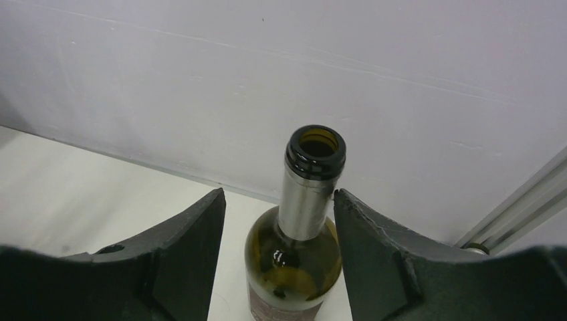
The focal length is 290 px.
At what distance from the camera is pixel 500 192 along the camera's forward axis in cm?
34.2

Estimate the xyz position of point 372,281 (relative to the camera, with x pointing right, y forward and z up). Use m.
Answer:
(0.027, 0.088, -0.037)

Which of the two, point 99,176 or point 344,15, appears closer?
point 344,15

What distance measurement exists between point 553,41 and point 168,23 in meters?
0.35

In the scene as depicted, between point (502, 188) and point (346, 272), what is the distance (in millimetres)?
317

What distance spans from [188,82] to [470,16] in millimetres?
299

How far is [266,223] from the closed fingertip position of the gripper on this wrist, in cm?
6.5

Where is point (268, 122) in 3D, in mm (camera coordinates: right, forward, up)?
(-17, 371, 50)

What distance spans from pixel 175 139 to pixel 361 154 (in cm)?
27.8

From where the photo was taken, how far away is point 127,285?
5.6 centimetres

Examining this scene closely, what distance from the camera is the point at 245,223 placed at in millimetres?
432

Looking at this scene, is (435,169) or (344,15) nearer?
(344,15)

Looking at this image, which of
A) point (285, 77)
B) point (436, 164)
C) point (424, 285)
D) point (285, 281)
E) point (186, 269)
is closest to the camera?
point (424, 285)

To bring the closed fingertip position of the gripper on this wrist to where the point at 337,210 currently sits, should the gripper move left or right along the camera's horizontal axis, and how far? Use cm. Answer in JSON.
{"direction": "right", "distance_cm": 2.9}

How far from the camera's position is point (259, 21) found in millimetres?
283

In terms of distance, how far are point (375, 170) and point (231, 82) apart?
21.2 cm

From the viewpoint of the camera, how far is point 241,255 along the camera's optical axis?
1.303 feet

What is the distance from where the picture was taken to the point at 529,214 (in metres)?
0.33

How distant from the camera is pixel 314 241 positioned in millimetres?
185

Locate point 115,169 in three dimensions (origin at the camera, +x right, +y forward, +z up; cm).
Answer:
(-28.1, 48.3, -1.3)

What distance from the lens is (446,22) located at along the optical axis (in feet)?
0.78

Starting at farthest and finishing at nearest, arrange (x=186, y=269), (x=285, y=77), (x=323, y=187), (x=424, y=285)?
1. (x=285, y=77)
2. (x=323, y=187)
3. (x=186, y=269)
4. (x=424, y=285)

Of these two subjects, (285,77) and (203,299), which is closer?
(203,299)

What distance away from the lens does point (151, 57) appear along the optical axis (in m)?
0.35

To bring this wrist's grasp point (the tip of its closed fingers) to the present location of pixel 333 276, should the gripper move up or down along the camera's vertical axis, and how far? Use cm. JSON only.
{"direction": "down", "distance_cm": 6.1}

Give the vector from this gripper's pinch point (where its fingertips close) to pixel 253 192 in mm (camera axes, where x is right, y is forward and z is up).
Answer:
(-46, 327, -35)

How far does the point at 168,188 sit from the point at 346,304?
1.033ft
